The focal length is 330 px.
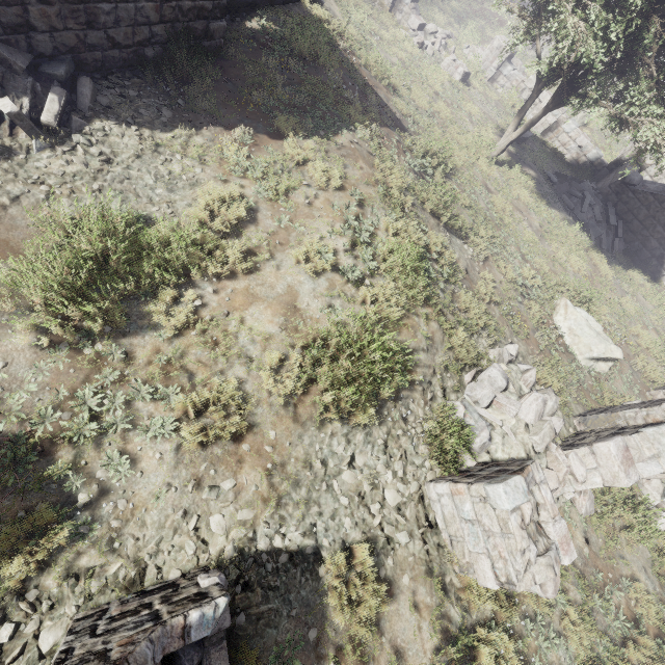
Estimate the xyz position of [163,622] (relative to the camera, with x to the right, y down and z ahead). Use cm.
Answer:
(-138, 238, 273)

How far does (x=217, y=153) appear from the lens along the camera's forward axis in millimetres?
7062

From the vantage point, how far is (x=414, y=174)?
9820 millimetres

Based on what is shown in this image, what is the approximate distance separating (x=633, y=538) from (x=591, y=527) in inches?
44.8

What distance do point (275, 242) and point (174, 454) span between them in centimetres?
401

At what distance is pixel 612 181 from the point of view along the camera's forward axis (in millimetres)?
16297

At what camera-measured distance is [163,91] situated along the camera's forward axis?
7.57 metres

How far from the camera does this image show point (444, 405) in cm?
623

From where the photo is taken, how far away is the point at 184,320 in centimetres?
525

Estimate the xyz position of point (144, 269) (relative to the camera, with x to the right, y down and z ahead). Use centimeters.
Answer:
(-296, -99, 524)

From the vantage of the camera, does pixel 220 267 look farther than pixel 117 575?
Yes

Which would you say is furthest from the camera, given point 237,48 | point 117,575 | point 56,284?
point 237,48

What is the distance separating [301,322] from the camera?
5598 mm

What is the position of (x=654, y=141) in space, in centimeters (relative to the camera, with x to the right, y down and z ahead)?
(926, -549, 957)

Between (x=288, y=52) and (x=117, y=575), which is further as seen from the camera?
(x=288, y=52)

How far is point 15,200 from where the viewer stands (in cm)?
512

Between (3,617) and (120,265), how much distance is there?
4293 mm

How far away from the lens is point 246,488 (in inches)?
175

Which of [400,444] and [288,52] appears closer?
[400,444]

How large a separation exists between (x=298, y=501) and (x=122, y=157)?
22.7 feet

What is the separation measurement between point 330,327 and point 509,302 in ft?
22.3

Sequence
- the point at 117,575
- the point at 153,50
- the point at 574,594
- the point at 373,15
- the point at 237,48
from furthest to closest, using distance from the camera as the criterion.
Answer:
the point at 373,15, the point at 237,48, the point at 153,50, the point at 574,594, the point at 117,575

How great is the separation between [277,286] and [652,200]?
19169 mm
